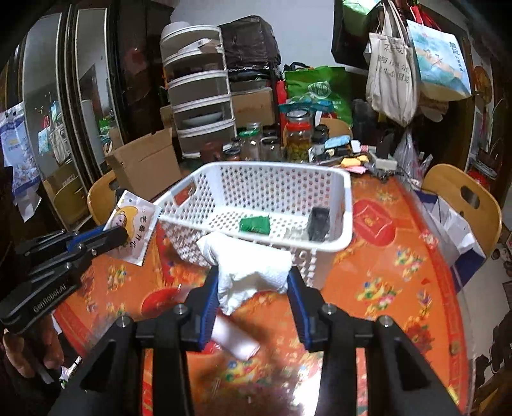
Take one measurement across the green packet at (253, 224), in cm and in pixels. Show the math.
True span ≈ 6.3 cm
Edge pixels: (239, 224), (270, 226)
Apparent span = √((270 - 239)² + (226 - 224)²) = 31 px
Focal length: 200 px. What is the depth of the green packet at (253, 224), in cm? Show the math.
Distance from the camera = focal length × true span / apparent span = 200 × 6.3 / 31 = 40.6 cm
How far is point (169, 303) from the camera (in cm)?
28.9
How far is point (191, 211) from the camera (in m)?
0.399
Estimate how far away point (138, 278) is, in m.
0.334
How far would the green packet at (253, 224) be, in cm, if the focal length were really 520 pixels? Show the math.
Distance from the camera = focal length × true span / apparent span = 520 × 6.3 / 31 = 105.7 cm
